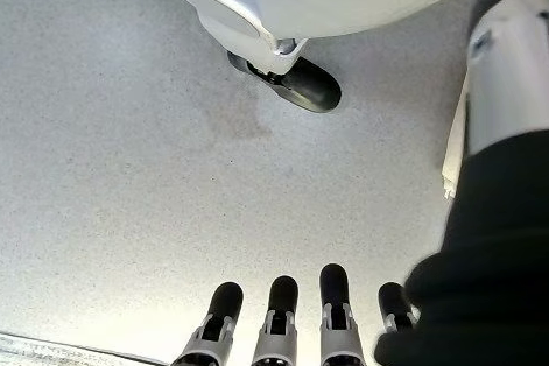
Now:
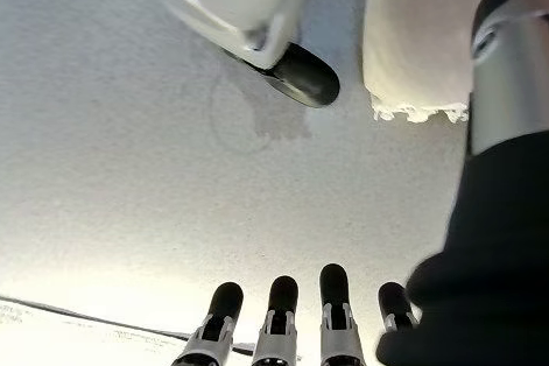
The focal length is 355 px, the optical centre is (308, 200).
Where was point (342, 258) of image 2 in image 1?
hidden
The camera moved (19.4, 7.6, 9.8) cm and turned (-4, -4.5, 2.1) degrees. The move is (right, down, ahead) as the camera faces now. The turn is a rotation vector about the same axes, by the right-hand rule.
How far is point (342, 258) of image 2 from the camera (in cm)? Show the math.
Same point in image 1: hidden, so can't triangulate
Depth by eye ≈ 65.6 cm
